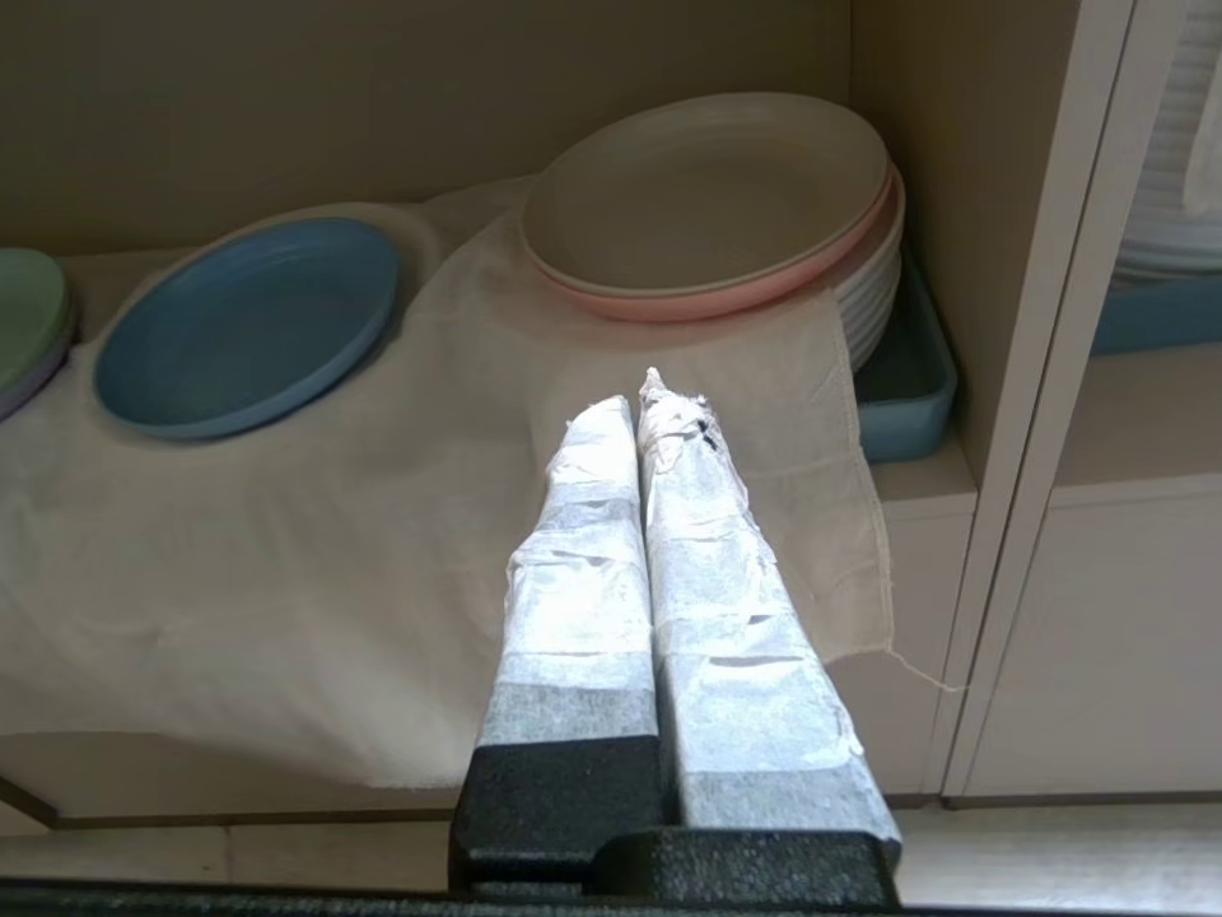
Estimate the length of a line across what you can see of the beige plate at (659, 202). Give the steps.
Actual span ≈ 19.4 cm
Edge pixels: (522, 230), (886, 157)
Apparent span = √((886 − 522)² + (230 − 157)²) = 371 px
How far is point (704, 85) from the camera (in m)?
0.603
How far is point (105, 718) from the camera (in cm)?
57.3
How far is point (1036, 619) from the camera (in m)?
0.467
